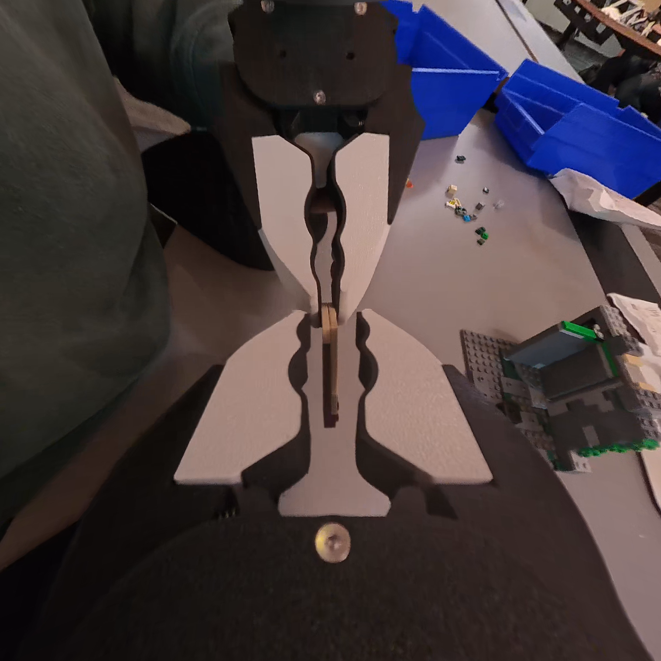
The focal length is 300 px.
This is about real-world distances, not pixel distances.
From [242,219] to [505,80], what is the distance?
0.709 m

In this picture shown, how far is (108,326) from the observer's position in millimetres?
170

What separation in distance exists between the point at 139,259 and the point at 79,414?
113 mm

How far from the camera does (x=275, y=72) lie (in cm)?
13.2

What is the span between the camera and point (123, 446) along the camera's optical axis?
182mm

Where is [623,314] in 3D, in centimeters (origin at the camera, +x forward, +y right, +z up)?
(41.3, 41.1, 2.3)

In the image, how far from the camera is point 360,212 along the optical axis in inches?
5.64

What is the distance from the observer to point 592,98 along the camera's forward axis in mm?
618

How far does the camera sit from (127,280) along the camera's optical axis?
0.189 meters

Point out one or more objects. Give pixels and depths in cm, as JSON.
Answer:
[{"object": "plates", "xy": [329, 326], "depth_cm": 14.0}]

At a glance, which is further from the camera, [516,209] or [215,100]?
[516,209]

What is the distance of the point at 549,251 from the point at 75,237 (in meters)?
0.548

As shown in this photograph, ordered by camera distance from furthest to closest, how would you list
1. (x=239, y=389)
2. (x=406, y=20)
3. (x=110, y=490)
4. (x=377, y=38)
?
(x=406, y=20) → (x=377, y=38) → (x=239, y=389) → (x=110, y=490)

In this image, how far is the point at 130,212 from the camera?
18.6 centimetres

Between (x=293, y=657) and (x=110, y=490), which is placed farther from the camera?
(x=110, y=490)

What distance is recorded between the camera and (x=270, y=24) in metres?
0.130

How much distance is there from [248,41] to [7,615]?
266 mm

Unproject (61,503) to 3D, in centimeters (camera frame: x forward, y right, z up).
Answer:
(16.2, -14.6, -9.4)
